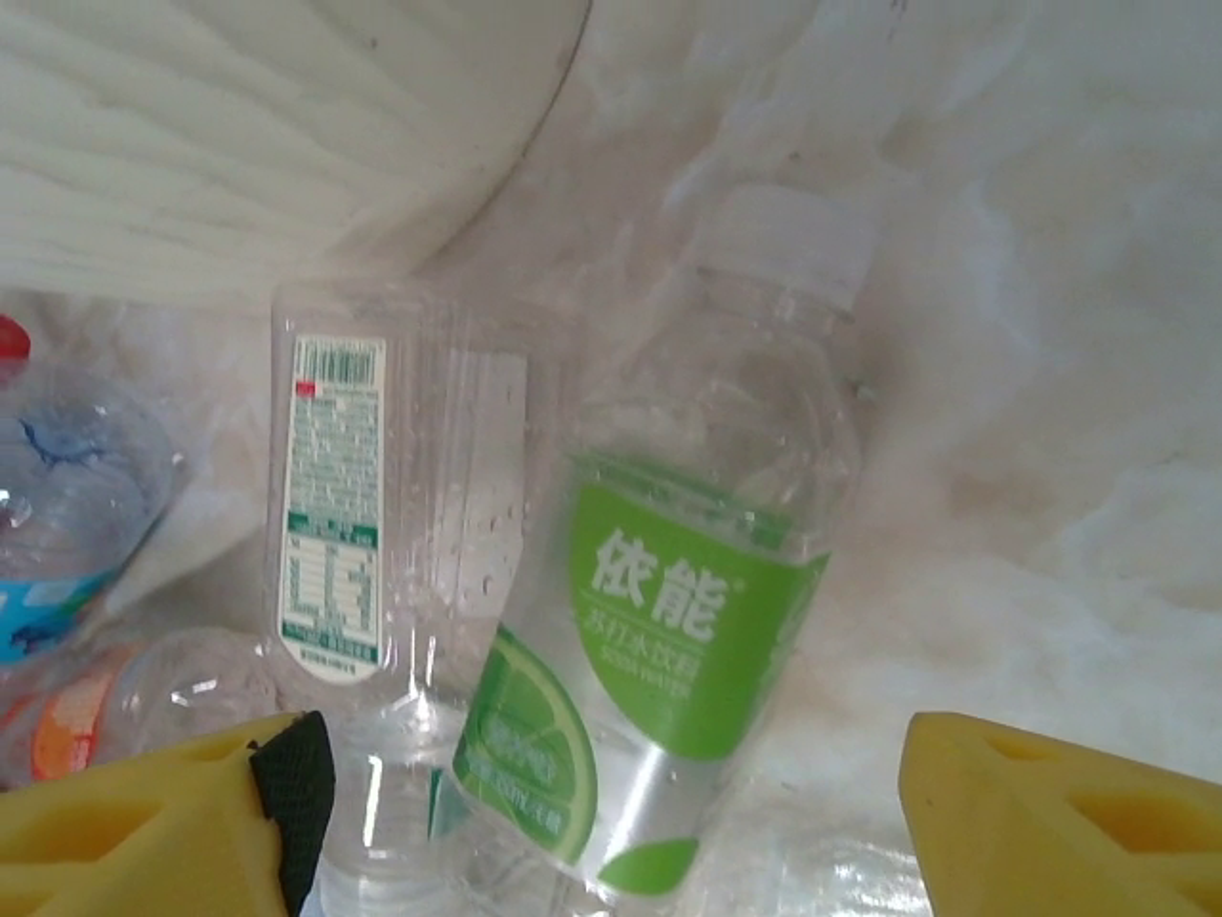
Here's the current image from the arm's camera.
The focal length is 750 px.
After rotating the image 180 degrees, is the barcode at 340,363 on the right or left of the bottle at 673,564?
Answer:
right
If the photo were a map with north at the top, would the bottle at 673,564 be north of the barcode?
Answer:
no
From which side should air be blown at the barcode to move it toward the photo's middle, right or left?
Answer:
left
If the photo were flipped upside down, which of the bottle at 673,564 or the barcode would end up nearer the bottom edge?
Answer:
the barcode
